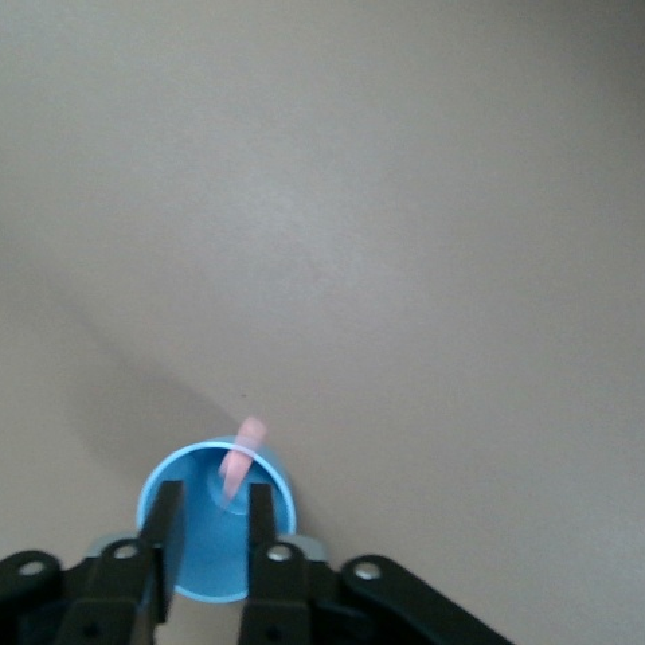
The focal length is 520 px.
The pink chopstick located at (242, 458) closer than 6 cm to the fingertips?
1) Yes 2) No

2

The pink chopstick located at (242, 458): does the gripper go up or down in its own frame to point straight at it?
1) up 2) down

2

